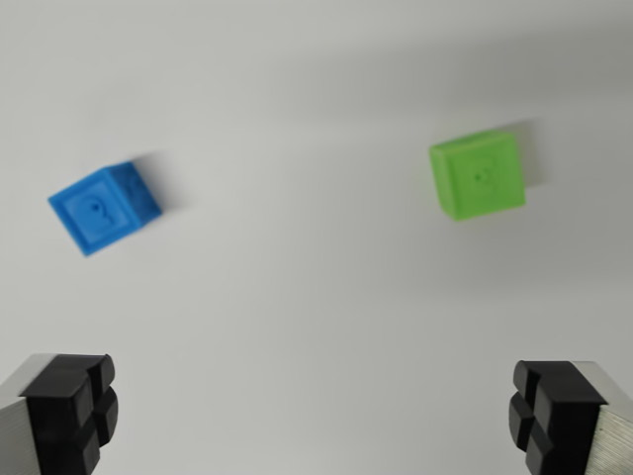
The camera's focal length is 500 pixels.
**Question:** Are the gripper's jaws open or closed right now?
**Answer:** The jaws are open, with a wide gap between them.

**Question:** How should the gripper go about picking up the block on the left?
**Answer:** Turn the jaws to line up with two opposite sides of the block, then close them gently so it doesn't slip or get squashed.

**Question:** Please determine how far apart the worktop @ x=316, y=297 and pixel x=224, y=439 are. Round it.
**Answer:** Roughly 18 cm in a straight line.

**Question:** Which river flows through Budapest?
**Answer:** The Danube

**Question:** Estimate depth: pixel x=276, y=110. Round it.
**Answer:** 42 cm from the camera.

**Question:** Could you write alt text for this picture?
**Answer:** Two colourful toy-like blocks, one blue and one green, sit on a pale surface in view of a gripper's dark jaws.

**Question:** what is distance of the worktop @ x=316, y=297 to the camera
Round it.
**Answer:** Around 46 cm.

